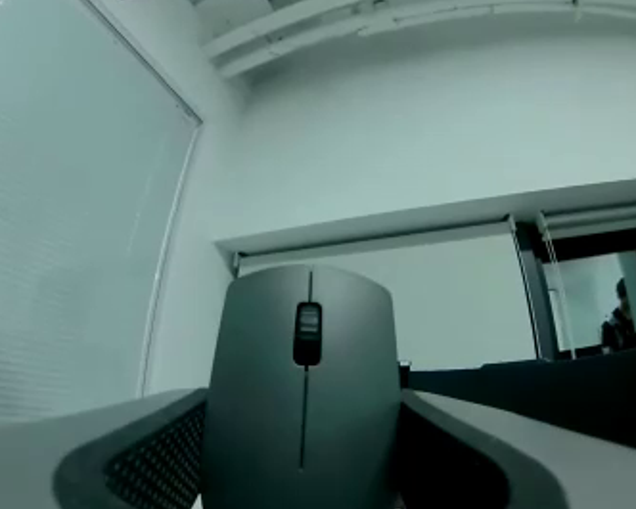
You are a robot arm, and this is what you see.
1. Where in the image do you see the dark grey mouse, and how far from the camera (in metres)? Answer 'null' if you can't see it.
(299,414), 0.09 m
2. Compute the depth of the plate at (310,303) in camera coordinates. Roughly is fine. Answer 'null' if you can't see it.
null
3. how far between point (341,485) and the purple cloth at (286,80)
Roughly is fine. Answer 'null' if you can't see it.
null
